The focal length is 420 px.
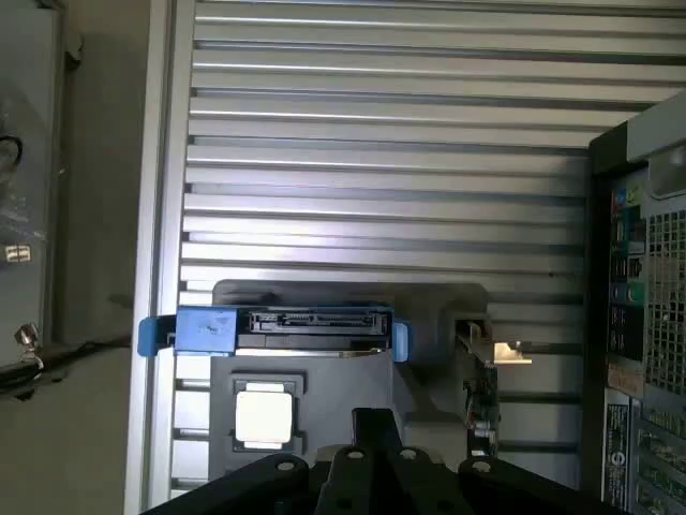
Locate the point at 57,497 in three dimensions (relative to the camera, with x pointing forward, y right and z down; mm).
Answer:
(1166, -795, 656)

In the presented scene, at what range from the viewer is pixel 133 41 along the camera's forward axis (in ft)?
3.98

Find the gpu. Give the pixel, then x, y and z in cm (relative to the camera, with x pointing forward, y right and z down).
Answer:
(479, 390), at (28.1, 9.2, 8.5)

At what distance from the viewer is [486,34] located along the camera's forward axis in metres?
0.35

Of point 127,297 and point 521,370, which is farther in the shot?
point 127,297

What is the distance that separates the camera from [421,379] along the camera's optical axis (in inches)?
12.98

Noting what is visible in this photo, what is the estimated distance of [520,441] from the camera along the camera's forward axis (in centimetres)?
33.2

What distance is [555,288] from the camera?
337 mm

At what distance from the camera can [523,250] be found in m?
0.34

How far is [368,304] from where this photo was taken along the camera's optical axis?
13.14 inches

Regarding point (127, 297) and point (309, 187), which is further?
point (127, 297)

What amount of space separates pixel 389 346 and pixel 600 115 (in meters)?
0.29

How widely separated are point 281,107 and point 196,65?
0.270 ft

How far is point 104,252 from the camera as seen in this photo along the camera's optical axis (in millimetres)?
1179

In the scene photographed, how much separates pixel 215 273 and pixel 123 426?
106.8cm

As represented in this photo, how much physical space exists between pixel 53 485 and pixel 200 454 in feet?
3.88

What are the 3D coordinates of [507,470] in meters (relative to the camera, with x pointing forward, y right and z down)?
(0.098, 0.039, 0.049)

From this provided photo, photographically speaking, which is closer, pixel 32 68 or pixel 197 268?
pixel 197 268
